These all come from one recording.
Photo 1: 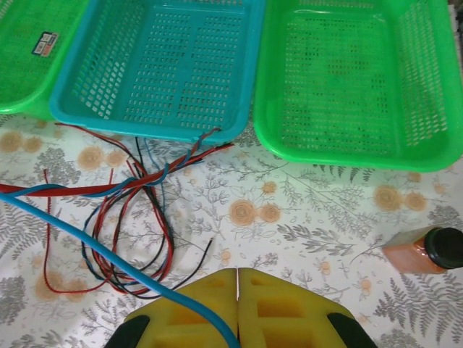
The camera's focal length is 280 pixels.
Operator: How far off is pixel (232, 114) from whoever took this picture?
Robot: 0.445 m.
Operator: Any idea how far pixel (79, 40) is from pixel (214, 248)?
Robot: 0.353 m.
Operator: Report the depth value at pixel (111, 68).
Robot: 0.458 m.
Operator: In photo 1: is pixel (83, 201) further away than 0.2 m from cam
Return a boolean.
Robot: True
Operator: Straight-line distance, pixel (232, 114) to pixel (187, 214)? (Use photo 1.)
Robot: 0.168 m.
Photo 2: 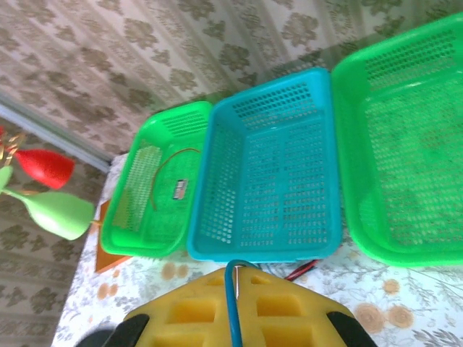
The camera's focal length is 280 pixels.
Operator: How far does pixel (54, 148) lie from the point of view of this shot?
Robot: 0.887 m.
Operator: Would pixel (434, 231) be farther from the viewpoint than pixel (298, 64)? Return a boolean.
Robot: False
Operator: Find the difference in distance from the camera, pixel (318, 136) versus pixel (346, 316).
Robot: 0.515 m.
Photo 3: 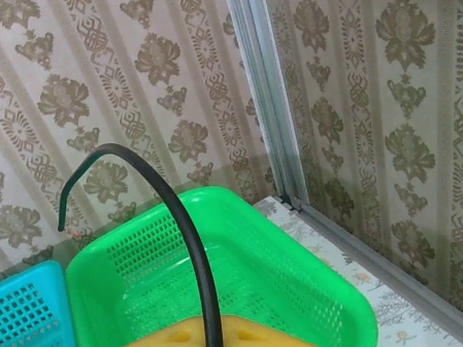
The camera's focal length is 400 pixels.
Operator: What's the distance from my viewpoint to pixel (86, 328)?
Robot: 0.444 m.
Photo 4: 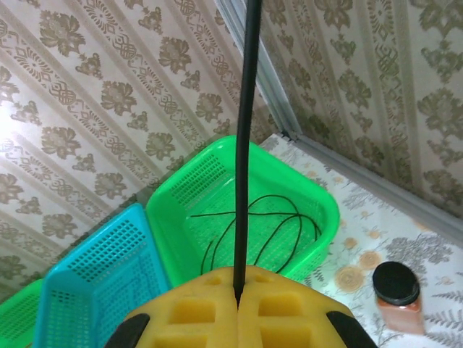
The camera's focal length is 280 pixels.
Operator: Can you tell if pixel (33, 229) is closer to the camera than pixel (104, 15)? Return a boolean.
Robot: False
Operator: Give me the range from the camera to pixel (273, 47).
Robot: 0.563 m.
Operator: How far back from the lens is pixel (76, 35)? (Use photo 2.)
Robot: 0.578 m.
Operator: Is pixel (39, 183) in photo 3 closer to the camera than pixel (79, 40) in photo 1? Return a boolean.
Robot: False
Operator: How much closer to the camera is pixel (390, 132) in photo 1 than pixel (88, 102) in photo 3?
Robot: 0.100 m.
